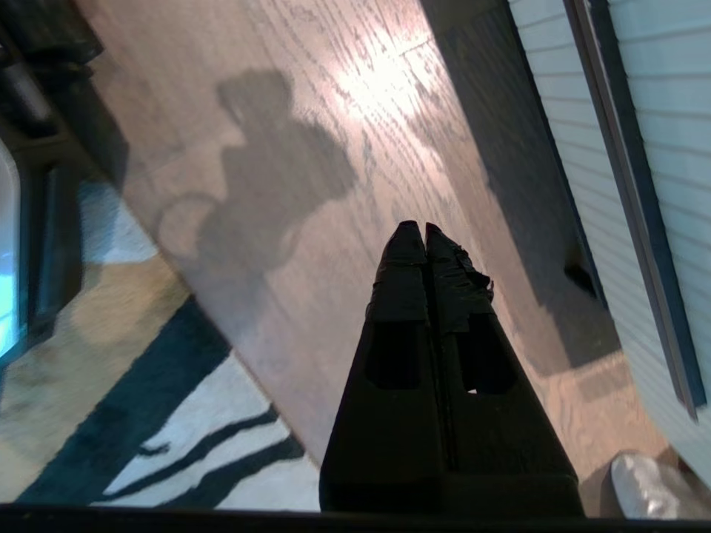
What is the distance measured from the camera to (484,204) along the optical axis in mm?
582

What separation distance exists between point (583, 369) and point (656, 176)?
17.71 inches

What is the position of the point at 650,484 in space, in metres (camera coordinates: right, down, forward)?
(0.430, 0.318, 0.669)

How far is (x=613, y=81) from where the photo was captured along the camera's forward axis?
0.914ft

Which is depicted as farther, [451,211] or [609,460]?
[609,460]

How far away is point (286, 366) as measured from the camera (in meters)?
0.65

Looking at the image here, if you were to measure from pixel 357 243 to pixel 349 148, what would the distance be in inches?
4.57

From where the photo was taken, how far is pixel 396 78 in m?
0.53

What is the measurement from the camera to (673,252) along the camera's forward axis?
316 mm

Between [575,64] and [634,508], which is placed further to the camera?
[634,508]

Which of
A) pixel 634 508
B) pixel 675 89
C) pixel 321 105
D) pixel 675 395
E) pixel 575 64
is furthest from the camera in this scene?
pixel 634 508

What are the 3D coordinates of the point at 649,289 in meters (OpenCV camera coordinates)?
(0.220, 0.017, 0.345)

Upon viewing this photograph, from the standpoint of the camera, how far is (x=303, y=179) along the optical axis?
1.846 feet

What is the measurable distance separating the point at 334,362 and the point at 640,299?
0.38 metres

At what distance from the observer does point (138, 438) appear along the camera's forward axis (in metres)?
0.67

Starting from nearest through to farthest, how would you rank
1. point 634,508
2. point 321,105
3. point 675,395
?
1. point 675,395
2. point 321,105
3. point 634,508

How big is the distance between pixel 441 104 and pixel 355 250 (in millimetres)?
200

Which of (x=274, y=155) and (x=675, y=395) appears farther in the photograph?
(x=274, y=155)

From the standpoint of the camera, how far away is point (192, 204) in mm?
568

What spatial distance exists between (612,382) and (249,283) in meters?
0.54

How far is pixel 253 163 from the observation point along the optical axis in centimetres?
55.4

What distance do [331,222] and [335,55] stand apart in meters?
0.19

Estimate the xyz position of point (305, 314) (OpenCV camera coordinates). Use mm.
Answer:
(-65, 63, 623)
